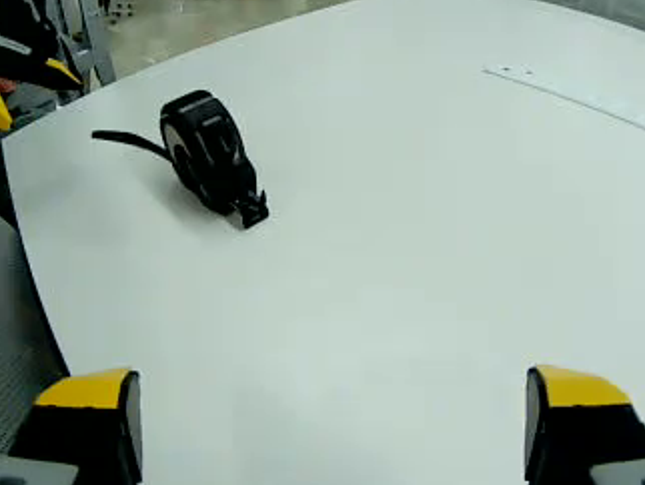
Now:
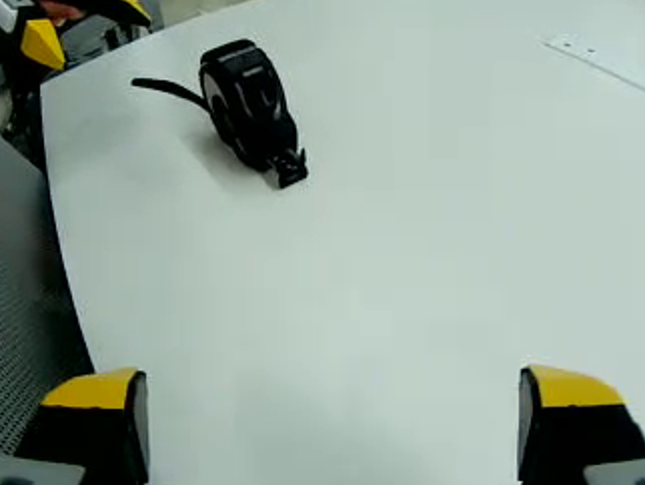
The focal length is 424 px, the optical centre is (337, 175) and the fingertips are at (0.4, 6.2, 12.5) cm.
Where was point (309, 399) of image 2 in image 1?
[291, 419]
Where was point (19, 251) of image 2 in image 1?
[1, 306]
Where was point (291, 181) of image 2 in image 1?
[254, 221]
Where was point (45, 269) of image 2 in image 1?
[27, 322]
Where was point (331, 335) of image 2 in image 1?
[305, 359]
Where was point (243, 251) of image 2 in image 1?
[215, 289]
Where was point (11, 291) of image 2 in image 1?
out of view
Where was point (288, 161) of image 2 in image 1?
[250, 203]
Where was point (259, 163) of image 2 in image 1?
[222, 206]
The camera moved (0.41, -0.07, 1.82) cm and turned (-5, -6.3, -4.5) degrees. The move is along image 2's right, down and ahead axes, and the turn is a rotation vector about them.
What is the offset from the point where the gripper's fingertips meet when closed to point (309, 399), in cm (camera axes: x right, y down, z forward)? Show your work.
Same point in image 1: (291, 419)
Lens distortion: too large to triangulate
Depth by eye ≈ 18.4 cm
Right of the camera ≈ -1.4 cm
Down from the camera ≈ 10.8 cm
From the fingertips = (right, down, depth) - fingertips = (-1.4, 10.8, 18.4) - (0.4, 6.2, 12.5) = (-1.8, 4.6, 5.9) cm
Between the fingers? no
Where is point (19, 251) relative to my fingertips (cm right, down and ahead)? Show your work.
Same point in image 1: (1, 306)
Lens distortion: too large to triangulate
Depth by eye ≈ 24.1 cm
Right of the camera ≈ -23.1 cm
Down from the camera ≈ 5.5 cm
From the fingertips = (right, down, depth) - fingertips = (-23.1, 5.5, 24.1) - (0.4, 6.2, 12.5) = (-23.5, -0.7, 11.6) cm
Between the fingers? no
